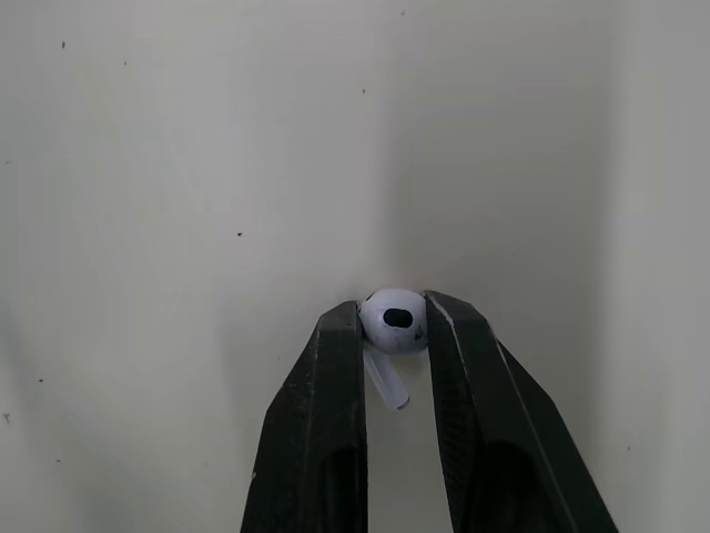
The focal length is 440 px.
How far is point (467, 495) from me, looking through this camera (centimeters)?
6.5 cm

Can you see a white earbud?
yes

